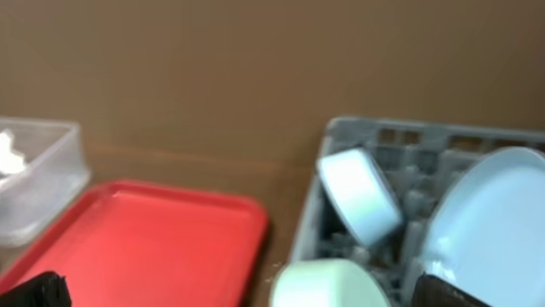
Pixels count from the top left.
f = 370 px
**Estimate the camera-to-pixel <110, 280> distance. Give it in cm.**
44 centimetres

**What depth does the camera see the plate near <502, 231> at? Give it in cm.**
35 centimetres

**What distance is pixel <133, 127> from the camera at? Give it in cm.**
69 centimetres

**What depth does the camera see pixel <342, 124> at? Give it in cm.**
57 centimetres

